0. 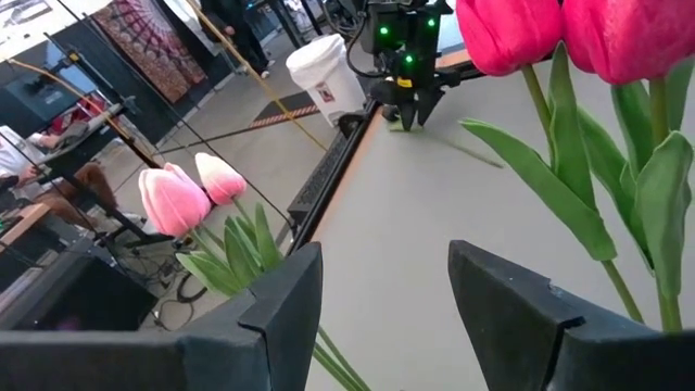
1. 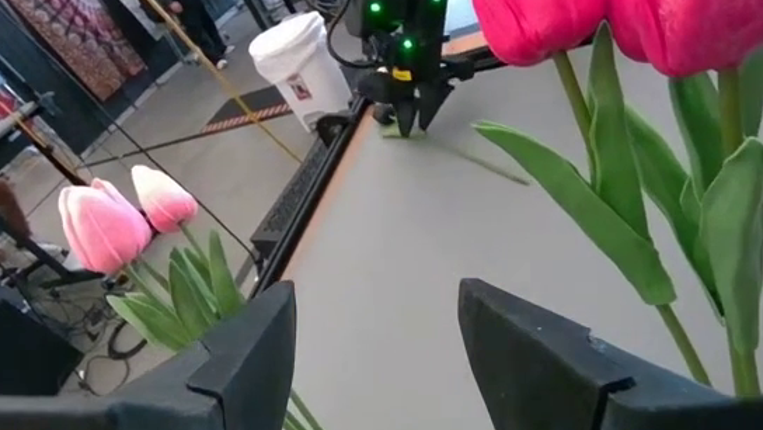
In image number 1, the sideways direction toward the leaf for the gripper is right.
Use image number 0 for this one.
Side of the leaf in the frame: right.
